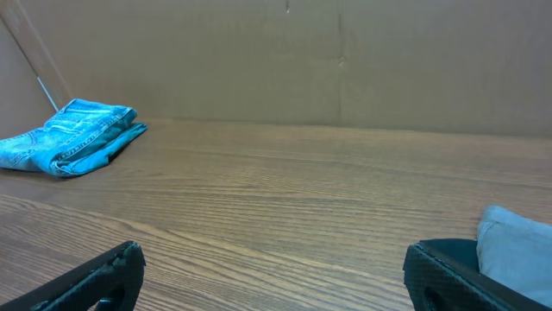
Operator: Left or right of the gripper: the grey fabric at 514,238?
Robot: Confirmed: right.
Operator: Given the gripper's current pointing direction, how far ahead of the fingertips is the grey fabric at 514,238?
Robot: 5.6 in along the approach axis.
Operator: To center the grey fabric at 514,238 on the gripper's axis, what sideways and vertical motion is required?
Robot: Shift 9.2 in right and 4.5 in down.
